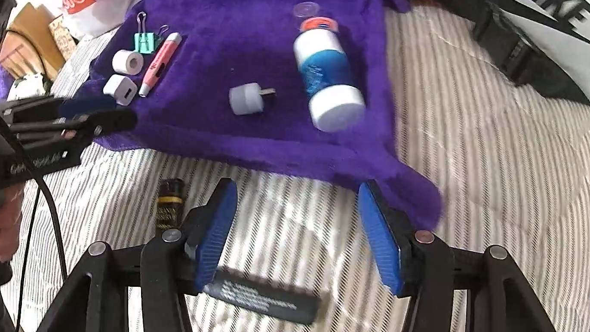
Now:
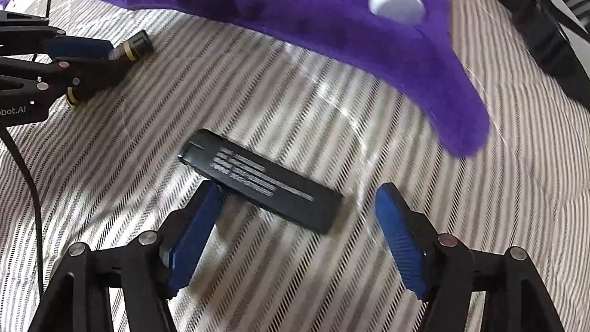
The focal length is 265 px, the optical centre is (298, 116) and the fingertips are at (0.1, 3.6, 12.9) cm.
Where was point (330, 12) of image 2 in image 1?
[279, 152]
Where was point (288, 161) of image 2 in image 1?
[275, 276]
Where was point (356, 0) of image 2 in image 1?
[299, 114]
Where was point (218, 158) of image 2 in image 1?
[224, 289]
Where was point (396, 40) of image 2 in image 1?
[337, 164]
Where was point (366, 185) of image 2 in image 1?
[338, 280]
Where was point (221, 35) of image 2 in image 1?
[197, 169]
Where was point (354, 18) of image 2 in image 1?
[300, 155]
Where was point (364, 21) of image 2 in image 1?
[308, 157]
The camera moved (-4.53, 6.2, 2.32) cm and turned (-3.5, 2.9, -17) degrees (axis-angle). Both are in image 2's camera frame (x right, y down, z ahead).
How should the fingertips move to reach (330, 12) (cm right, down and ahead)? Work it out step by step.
Match in image 1: (279, 152)
Lens distortion: small
Corrected for the turn = (279, 152) rotated by (3.5, -2.9, 17) degrees = (258, 127)
Shift in y = 127 - 12 = 115 px
Pixels from centre = 127 - 116 = 11 px
Depth = (focal length · move down - pixels from centre · move ahead) / shift = (265 · 6.2 - 11 · 2.32) / 115 = (1643 - 25.52) / 115 = 1617.48 / 115 = 14.1 cm
Right of the camera ≈ 1.8 cm
Down from the camera ≈ -5.9 cm
Offset = (right, down, depth) - fingertips = (1.8, -5.9, 14.1) - (0.1, 3.6, 12.9) = (1.7, -9.5, 1.2) cm
If I closed now, would that point be between the fingertips? no
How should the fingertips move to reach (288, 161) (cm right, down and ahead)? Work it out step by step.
Match in image 1: (275, 276)
Lens distortion: too large to triangulate
Depth by eye ≈ 12.9 cm
Right of the camera = (x - centre x) · depth / focal length = (288 - 298) · 12.9 / 265 = -0.5 cm
Down from the camera = (y - centre y) · depth / focal length = (161 - 116) · 12.9 / 265 = 2.2 cm
Offset = (right, down, depth) - fingertips = (-0.5, 2.2, 12.9) - (0.1, 3.6, 12.9) = (-0.6, -1.4, 0.0) cm
If I closed now, would that point be between the fingertips? maybe
